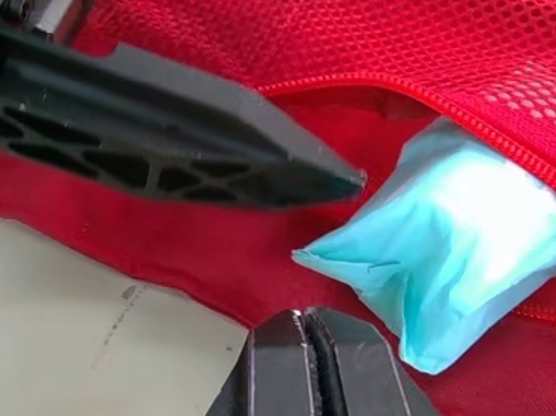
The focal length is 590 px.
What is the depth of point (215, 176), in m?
0.116
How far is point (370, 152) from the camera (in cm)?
14.7
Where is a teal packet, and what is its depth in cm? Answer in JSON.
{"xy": [465, 239], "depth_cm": 11.5}
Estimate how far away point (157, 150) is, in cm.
10.9
